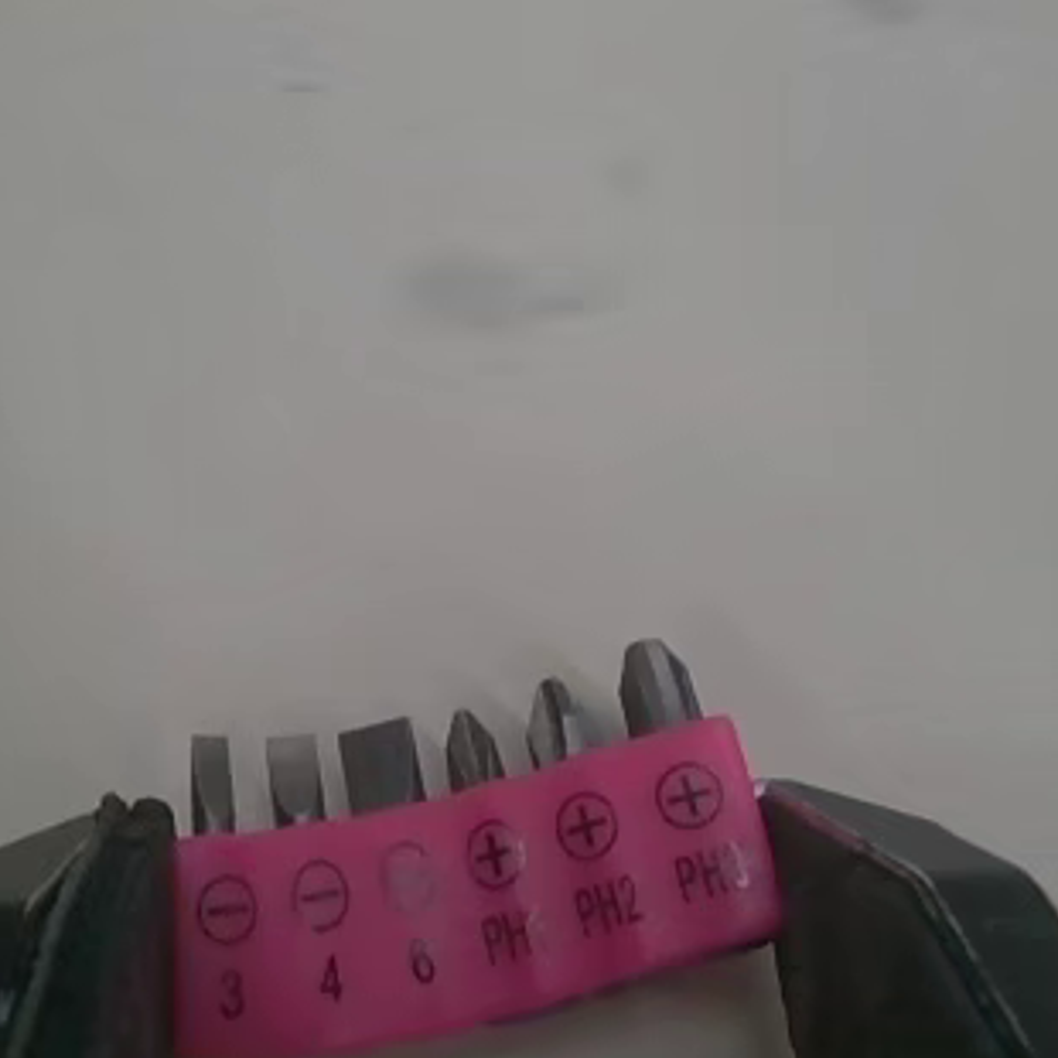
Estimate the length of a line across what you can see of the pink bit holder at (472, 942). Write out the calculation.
Physical span ≈ 1.6 cm
Endpoints: (440, 799), (491, 1022)
Apparent span = √((491 − 440)² + (1022 − 799)²) = 229 px
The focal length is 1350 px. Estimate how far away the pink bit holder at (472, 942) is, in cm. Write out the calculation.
Distance = focal length × physical span ÷ apparent span = 1350 × 1.6 ÷ 229 = 9.4 cm
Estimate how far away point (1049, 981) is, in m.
0.07
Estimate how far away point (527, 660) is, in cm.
11.8
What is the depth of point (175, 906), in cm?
9.4
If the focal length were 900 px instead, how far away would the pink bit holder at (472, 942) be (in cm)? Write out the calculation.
Distance = focal length × physical span ÷ apparent span = 900 × 1.6 ÷ 229 = 6.3 cm
